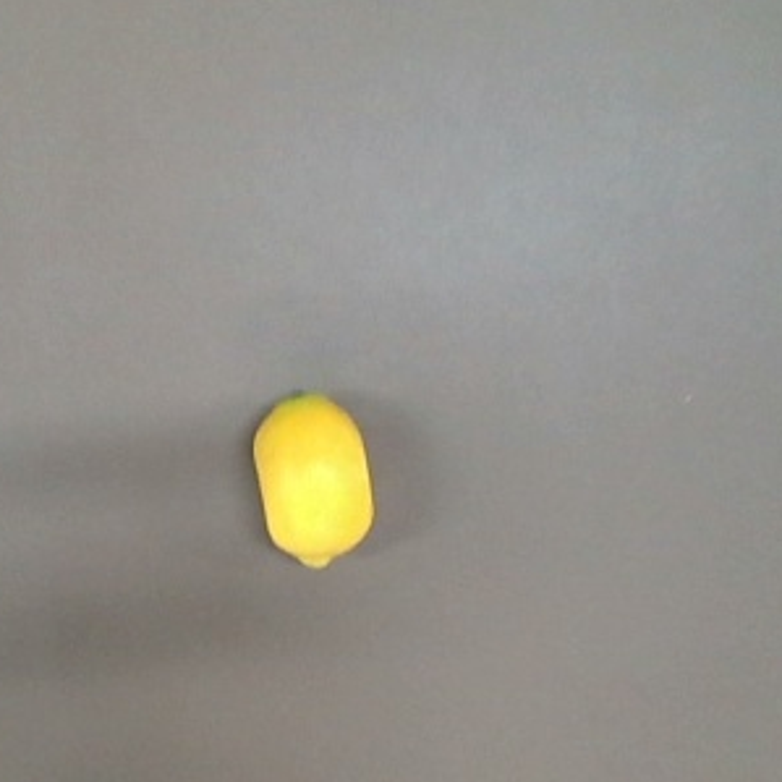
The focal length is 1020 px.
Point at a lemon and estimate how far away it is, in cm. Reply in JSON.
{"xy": [309, 448], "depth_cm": 48.9}
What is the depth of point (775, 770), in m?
0.58
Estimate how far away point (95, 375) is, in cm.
55.8
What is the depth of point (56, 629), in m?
0.59
